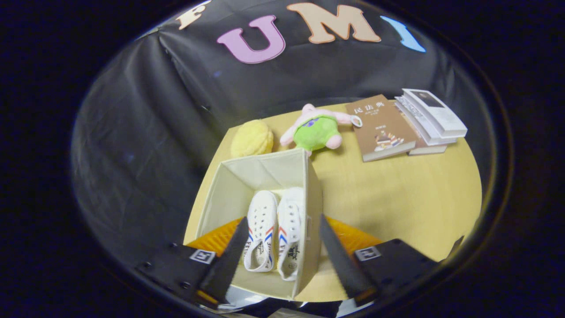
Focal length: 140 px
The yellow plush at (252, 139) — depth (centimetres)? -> About 45.1 centimeters.
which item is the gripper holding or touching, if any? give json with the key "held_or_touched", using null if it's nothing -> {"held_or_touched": "beige storage box"}
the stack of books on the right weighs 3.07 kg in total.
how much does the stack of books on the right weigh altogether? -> 3.07 kg
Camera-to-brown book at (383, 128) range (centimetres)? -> About 33.3 centimeters.
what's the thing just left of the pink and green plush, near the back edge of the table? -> a round yellow soft-looking object
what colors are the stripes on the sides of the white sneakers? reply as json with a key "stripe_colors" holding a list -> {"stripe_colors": ["red", "blue"]}
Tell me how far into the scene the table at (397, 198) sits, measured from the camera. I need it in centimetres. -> About 26.7 centimeters.
